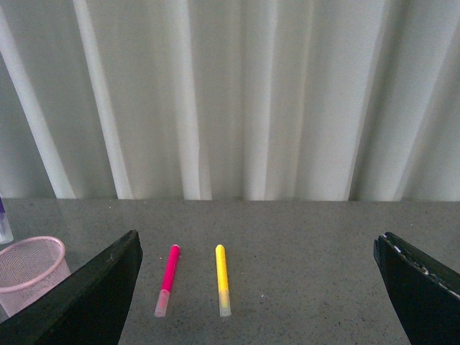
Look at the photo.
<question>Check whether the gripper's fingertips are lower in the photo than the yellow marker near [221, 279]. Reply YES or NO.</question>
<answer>NO</answer>
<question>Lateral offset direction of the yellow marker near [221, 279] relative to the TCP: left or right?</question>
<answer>left</answer>
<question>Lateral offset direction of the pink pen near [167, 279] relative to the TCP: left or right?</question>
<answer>left</answer>
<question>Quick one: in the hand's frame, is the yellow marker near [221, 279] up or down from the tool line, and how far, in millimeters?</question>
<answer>down 283 mm</answer>
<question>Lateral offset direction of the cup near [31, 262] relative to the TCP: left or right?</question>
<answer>left</answer>
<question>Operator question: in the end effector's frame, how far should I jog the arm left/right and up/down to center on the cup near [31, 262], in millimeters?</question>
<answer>left 278 mm, down 225 mm</answer>
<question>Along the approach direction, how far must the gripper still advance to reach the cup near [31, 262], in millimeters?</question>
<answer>approximately 197 mm</answer>
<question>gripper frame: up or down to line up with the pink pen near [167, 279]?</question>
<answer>down</answer>
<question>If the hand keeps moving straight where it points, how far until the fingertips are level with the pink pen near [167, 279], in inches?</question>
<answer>approximately 9 in</answer>
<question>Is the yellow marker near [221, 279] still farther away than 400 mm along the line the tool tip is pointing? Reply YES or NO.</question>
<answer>NO</answer>
